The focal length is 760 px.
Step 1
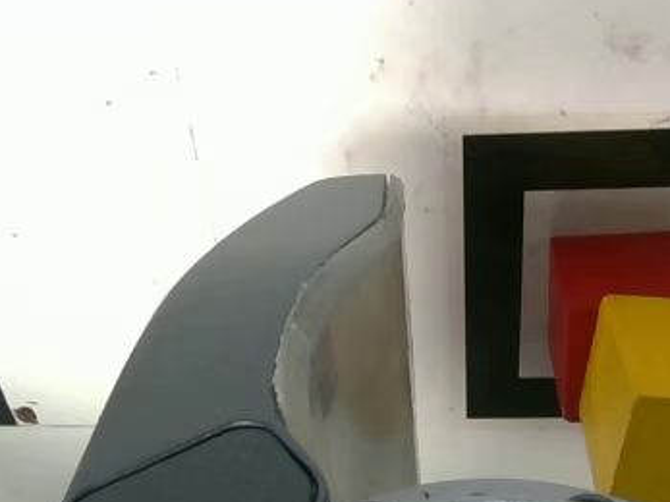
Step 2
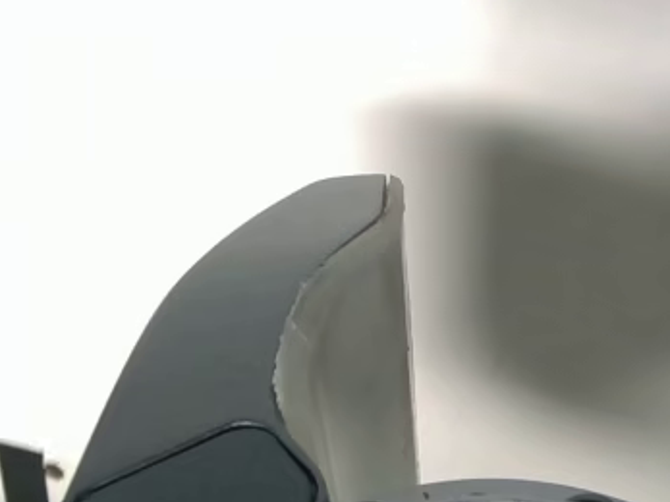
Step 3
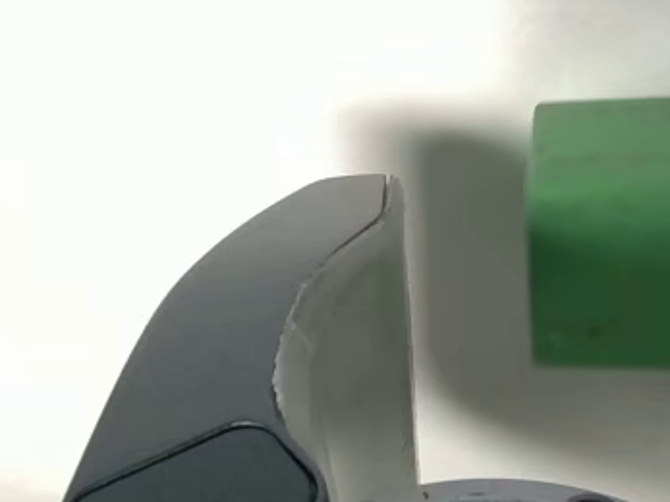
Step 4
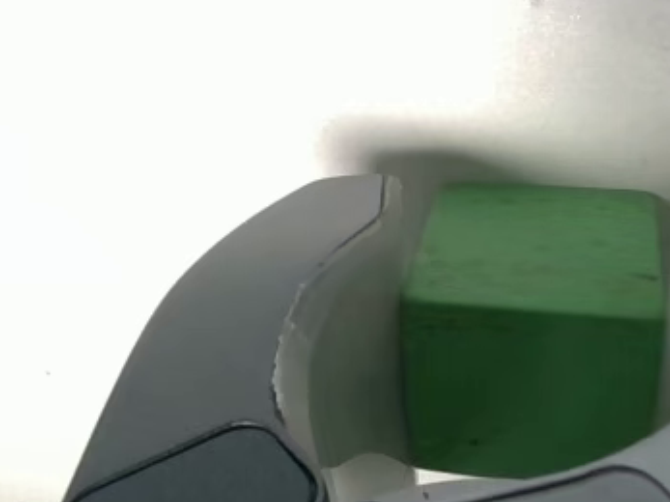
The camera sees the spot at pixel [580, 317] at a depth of 0.108 m.
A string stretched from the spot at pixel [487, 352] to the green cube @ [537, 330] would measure 0.008 m.
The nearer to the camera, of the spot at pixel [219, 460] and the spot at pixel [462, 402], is the spot at pixel [219, 460].
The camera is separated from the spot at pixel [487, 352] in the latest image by 0.114 m.
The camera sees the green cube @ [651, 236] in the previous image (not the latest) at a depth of 0.116 m.
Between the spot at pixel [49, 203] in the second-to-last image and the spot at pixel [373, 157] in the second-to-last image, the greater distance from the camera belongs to the spot at pixel [49, 203] in the second-to-last image.
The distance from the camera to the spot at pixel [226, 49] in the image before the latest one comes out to 0.169 m.
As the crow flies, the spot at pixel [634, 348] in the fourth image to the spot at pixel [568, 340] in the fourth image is 0.010 m.
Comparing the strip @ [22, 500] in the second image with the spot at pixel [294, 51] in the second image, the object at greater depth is the strip @ [22, 500] in the second image.
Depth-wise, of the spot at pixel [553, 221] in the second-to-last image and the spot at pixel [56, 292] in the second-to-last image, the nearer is the spot at pixel [553, 221] in the second-to-last image.
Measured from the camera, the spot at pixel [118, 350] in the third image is 0.229 m away.
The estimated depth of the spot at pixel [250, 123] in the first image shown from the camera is 0.221 m.
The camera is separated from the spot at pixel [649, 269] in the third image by 0.117 m.
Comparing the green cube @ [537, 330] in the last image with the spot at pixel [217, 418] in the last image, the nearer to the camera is the spot at pixel [217, 418] in the last image.
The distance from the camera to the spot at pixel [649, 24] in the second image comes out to 0.178 m.
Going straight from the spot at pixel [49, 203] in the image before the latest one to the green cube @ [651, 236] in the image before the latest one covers 0.156 m.
